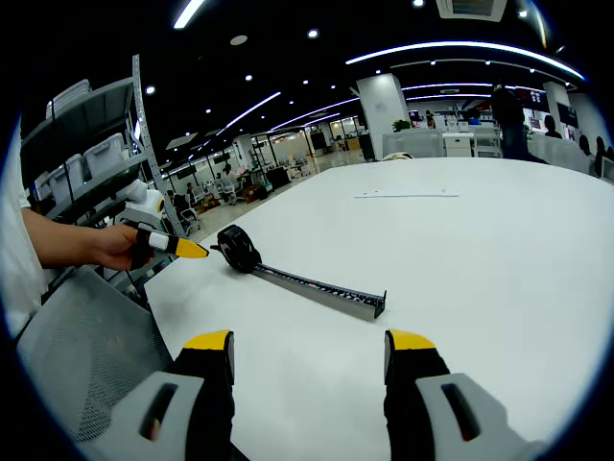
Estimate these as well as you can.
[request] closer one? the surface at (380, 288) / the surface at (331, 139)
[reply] The surface at (380, 288) is nearer the lens.
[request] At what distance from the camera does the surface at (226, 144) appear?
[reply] Looks like 5551 millimeters.
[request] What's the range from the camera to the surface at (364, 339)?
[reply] Close to 181 millimeters.
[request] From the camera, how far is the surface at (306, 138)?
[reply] Estimated at 5202 millimeters.
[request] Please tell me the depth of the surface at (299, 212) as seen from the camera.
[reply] It's about 601 millimeters away.
